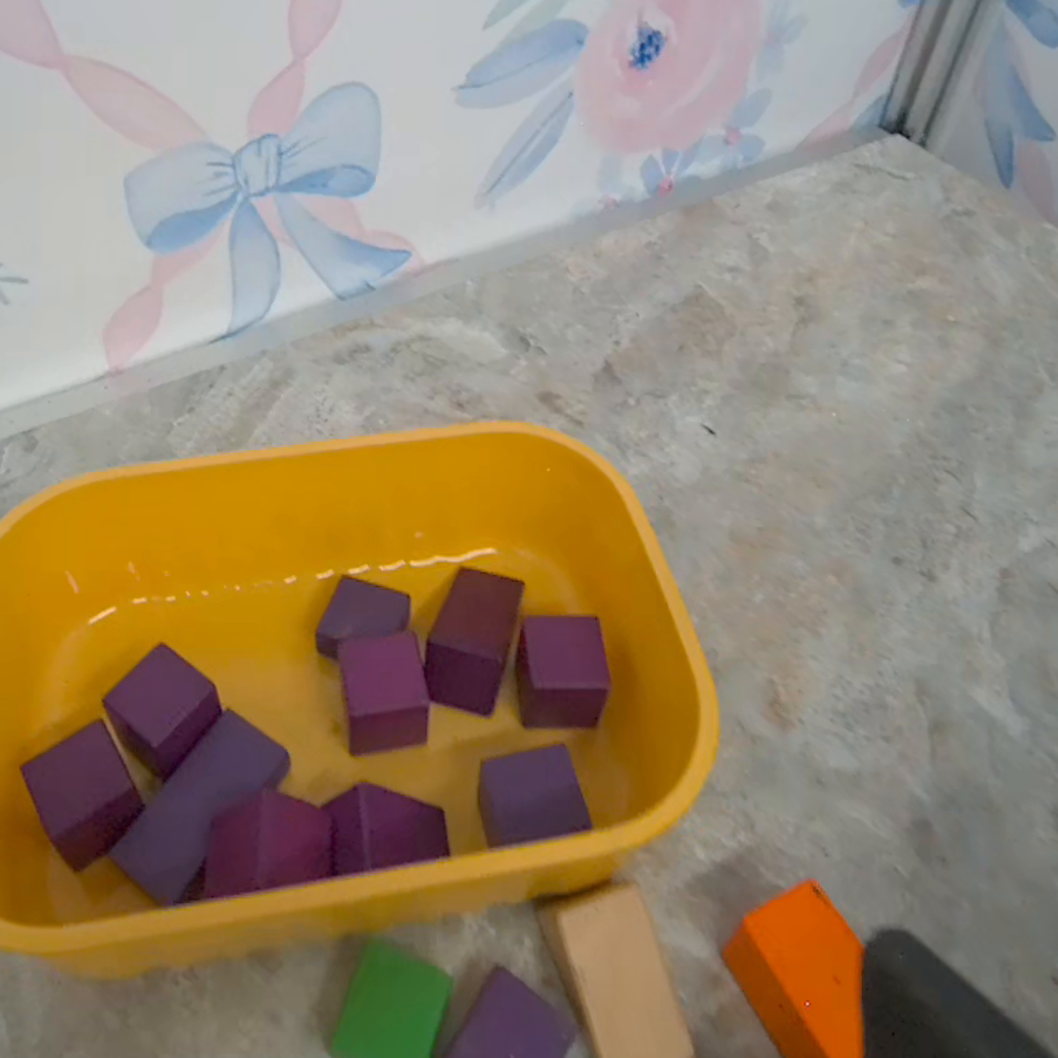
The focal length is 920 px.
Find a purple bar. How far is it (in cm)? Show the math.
Pixel: (478, 619)
Edges: (453, 706), (488, 572)
Span in the image = sqrt((488 - 453)^2 + (706 - 572)^2) = 138 px
True span ≈ 5.1 cm
Distance = focal length * true span / span in the image = 920 * 5.1 / 138 = 34.0 cm
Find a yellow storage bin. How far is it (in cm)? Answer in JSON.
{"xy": [203, 550], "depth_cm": 37.5}
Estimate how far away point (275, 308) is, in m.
0.538
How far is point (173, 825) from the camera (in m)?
0.311
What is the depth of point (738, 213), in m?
0.590
